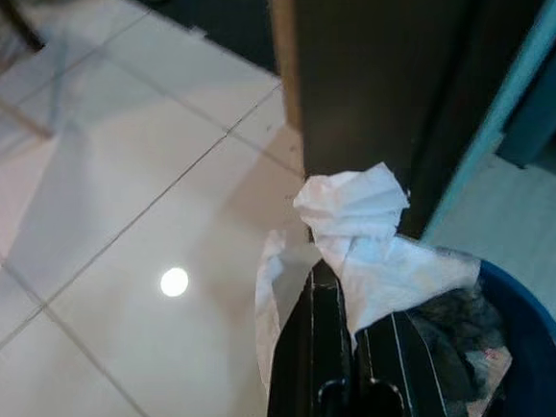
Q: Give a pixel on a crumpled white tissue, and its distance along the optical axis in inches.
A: <364, 220>, 3.4 inches
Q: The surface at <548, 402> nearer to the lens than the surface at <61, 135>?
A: yes
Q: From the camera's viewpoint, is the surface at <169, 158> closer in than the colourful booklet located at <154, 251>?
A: not visible
